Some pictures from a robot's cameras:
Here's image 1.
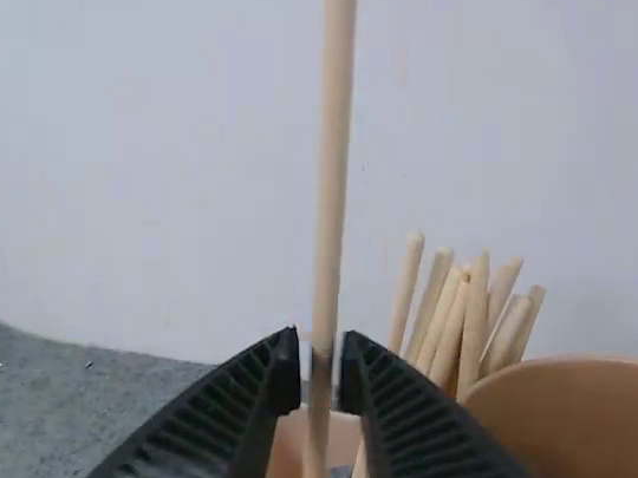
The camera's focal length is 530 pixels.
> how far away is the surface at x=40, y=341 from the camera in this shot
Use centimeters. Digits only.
58
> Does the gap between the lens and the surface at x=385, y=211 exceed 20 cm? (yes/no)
Yes
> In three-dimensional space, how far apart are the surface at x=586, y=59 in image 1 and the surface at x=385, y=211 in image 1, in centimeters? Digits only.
15
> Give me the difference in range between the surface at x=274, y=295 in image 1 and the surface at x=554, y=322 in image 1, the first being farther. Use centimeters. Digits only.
8
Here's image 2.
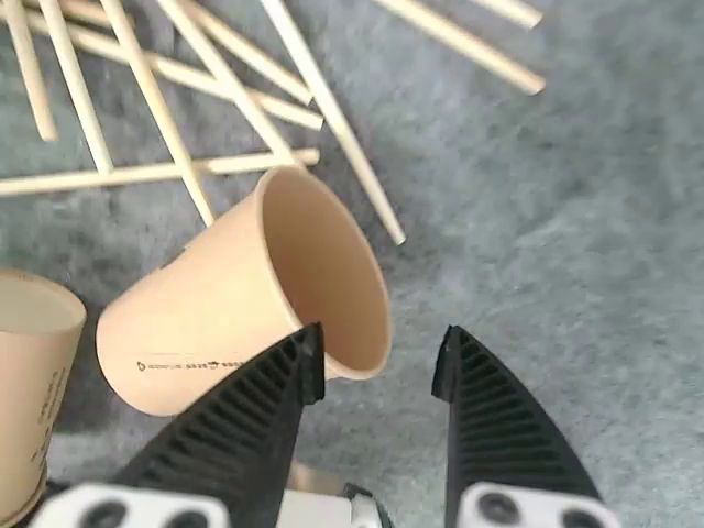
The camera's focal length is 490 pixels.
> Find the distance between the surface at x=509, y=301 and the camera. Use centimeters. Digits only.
22
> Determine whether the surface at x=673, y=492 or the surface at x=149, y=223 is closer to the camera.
surface at x=149, y=223
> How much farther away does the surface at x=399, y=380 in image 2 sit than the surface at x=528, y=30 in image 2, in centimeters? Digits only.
5
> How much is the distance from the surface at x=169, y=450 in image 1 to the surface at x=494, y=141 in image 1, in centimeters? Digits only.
28
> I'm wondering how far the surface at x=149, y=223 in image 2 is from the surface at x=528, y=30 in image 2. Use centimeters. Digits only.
17
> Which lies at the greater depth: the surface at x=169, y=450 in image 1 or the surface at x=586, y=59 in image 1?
surface at x=586, y=59 in image 1
